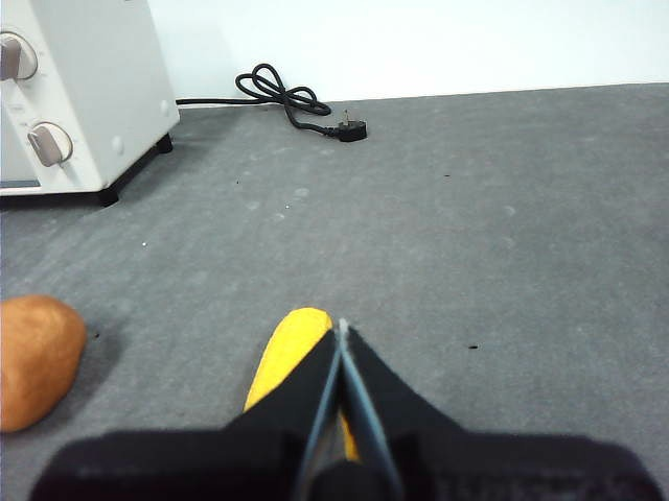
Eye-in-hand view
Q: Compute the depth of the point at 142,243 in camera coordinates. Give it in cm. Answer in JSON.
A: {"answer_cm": 42.0}
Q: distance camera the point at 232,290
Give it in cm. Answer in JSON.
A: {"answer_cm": 35.2}
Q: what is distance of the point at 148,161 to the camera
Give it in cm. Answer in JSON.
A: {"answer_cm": 58.3}
